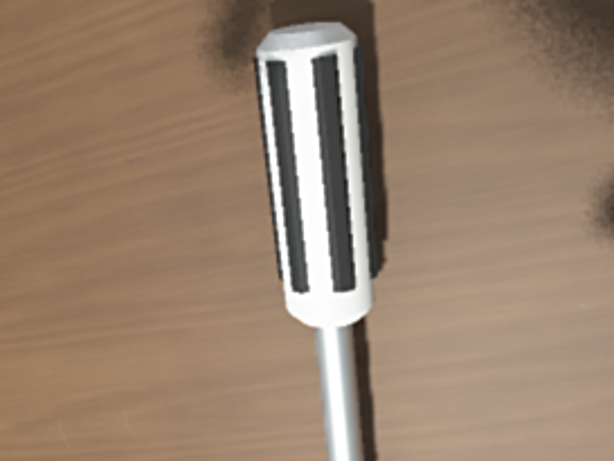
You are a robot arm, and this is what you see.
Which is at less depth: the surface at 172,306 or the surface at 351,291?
The surface at 351,291.
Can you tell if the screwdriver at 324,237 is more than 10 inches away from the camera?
No.
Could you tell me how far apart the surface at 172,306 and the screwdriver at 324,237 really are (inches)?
2.6 inches.
